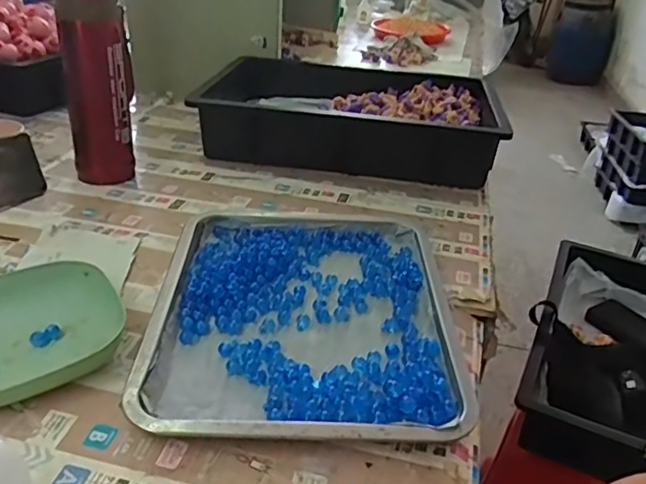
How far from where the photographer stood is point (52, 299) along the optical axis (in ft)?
1.743

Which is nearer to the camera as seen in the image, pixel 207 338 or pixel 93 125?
pixel 207 338

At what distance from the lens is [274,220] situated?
0.660 meters

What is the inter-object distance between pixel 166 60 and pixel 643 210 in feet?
5.890

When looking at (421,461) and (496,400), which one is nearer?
(421,461)

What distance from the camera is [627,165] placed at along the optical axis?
2.151 m

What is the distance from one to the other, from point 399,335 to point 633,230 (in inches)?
77.35

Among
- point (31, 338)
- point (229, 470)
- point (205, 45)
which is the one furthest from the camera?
point (205, 45)

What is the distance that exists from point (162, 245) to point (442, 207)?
0.355 m

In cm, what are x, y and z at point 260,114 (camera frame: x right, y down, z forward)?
(-8.5, -17.4, 80.5)

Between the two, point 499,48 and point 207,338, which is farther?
point 499,48

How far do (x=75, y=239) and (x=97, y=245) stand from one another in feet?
0.091

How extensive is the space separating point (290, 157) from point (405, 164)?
0.163 meters

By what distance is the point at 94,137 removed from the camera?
74.8 centimetres

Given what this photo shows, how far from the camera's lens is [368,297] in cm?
57.5

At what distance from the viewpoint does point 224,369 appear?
47.9 cm

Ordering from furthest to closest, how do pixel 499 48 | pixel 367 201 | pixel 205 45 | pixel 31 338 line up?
pixel 499 48 > pixel 205 45 > pixel 367 201 > pixel 31 338

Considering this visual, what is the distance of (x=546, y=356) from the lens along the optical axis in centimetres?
81.0

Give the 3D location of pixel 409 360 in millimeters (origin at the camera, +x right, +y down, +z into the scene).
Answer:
(72, 99, 490)

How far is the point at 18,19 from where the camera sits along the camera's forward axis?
101.3 centimetres

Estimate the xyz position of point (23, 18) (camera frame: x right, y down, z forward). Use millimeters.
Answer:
(-517, -385, 1020)

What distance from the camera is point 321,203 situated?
0.763m

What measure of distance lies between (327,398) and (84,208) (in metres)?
0.413
